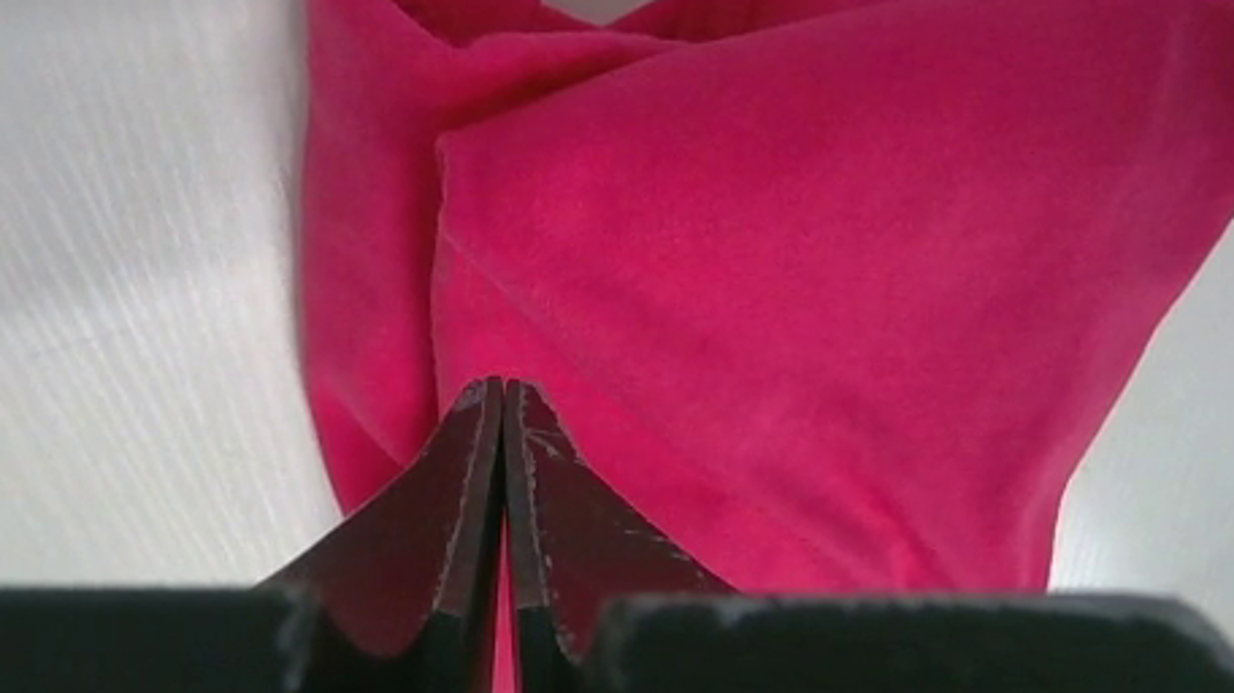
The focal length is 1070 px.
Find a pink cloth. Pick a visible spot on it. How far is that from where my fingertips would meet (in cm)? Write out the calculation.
Where the fingertips would meet: pixel (501, 402), depth ≈ 14.9 cm
Pink cloth: pixel (834, 234), depth ≈ 18.7 cm
Forward = object depth − fingertip depth = 18.7 − 14.9 = 3.8 cm
Right of the fingertips ≈ 5.8 cm
Down from the fingertips ≈ -2.5 cm
Distance = √(forward² + right² + down²) = √(3.8² + 5.8² + (-2.5)²) = 7.4 cm
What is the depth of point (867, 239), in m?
0.19
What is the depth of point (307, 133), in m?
0.21
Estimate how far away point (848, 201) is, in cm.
18.3
